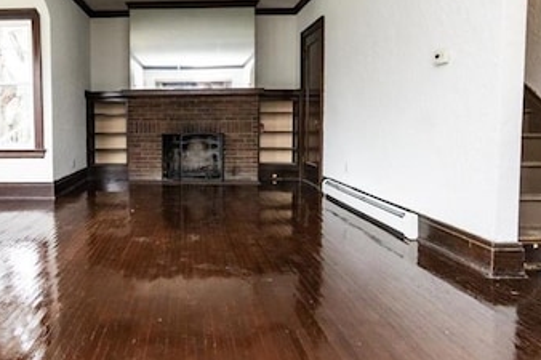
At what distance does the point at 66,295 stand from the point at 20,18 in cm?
394

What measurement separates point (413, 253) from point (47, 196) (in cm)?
405

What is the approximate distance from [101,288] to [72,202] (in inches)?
108

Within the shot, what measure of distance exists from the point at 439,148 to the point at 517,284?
0.95 metres

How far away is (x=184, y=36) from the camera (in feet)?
19.6

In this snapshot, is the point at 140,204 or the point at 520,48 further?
the point at 140,204

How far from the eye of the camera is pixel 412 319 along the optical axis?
87.8 inches

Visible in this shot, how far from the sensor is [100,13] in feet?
20.0

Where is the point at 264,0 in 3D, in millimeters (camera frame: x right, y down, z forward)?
(-139, -2850, 6193)

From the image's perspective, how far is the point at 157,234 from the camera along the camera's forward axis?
340 cm

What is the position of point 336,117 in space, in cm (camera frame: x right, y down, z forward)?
(72, -78, 509)

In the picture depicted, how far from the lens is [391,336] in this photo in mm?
2024

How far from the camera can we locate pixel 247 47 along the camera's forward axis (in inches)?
245

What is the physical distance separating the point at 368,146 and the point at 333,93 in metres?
1.13

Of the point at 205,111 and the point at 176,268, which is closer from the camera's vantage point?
the point at 176,268

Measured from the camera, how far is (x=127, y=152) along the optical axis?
6235 mm

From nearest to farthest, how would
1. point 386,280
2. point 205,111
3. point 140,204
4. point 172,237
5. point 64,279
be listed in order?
point 64,279, point 386,280, point 172,237, point 140,204, point 205,111

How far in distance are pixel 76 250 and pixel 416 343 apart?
2235mm

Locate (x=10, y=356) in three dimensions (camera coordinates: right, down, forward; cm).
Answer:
(-107, 73, 150)

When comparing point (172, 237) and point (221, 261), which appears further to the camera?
point (172, 237)

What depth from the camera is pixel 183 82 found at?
6.10 meters

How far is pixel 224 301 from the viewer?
221cm

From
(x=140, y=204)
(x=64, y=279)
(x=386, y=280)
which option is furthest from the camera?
(x=140, y=204)
